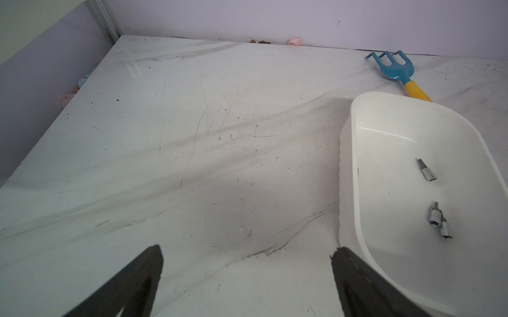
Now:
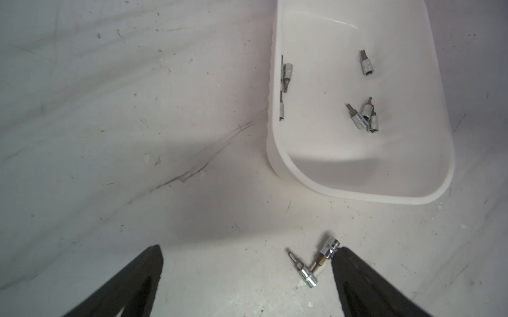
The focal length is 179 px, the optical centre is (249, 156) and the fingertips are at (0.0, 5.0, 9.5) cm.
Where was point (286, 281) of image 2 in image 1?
out of view
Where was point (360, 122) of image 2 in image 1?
[431, 226]
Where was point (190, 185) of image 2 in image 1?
[273, 260]
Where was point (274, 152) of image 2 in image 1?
[352, 240]
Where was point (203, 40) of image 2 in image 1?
[286, 144]
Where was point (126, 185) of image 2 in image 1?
[226, 250]
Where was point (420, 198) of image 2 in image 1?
out of view
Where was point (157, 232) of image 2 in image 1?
[245, 298]
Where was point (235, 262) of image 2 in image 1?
out of view
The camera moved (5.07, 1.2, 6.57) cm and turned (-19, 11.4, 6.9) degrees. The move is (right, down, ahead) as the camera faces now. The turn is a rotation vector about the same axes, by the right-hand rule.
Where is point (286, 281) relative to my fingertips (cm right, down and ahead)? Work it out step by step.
Same point in image 1: out of view, so can't triangulate
Depth ≈ 17.3 cm
Right of the camera ≈ 3.6 cm
Down from the camera ≈ 11.4 cm
From the fingertips = (right, down, depth) - fingertips = (3.6, 11.4, 17.3) - (0.0, 5.0, 9.5) = (3.6, 6.4, 7.8) cm
Between the fingers? no
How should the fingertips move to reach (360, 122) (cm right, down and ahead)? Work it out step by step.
Same point in image 1: (431, 226)
Lens distortion: small, but non-square pixels can throw off triangulation
Depth ≈ 21.6 cm
Right of the camera ≈ 13.5 cm
Down from the camera ≈ -3.8 cm
From the fingertips = (right, down, depth) - fingertips = (13.5, -3.8, 21.6) - (0.0, 5.0, 9.5) = (13.5, -8.8, 12.1) cm
Between the fingers? no
